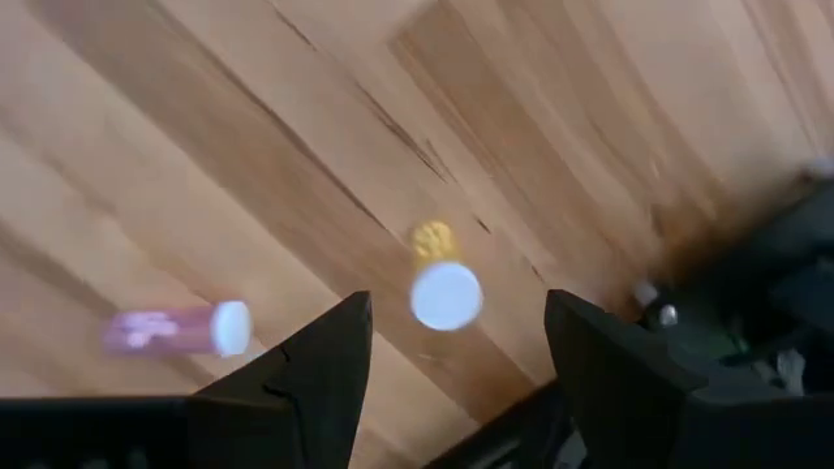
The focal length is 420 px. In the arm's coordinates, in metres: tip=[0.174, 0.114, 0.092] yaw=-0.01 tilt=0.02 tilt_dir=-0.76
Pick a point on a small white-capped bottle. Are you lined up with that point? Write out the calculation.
Small white-capped bottle: pixel (445, 292)
Spot straight below the gripper: (441, 191)
Error right in the picture ≈ -0.002 m
Error up in the picture ≈ -0.021 m
Picture right, in the arm's axes = (cos(yaw), sin(yaw)) = (cos(-0.01), sin(-0.01)) = (1.000, -0.010)
Picture up, in the arm's axes = (-sin(yaw), cos(yaw)) = (0.010, 1.000)
Move = error right · picture right + error up · picture up = -0.002 · (1.000, -0.010) + (-0.021) · (0.010, 1.000) = (-0.002, -0.021) m
Goal = tip + move = (0.174, 0.114) + (-0.002, -0.021) = (0.172, 0.093) m
Length of the move = √((-0.002)² + (-0.021)²) = 0.021 m
Lined up (within 0.02 m)? 0.021 ≥ 0.02, so no
